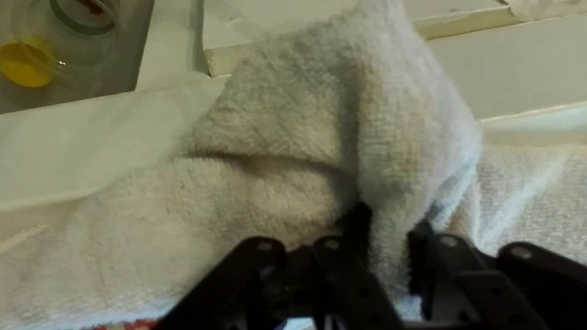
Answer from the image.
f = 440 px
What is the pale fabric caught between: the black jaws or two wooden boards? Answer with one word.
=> Jaws
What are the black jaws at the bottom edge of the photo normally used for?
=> Gripping and holding things
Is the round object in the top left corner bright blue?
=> No, it's yellow
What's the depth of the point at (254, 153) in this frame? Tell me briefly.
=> I'd say 0.150 metres.
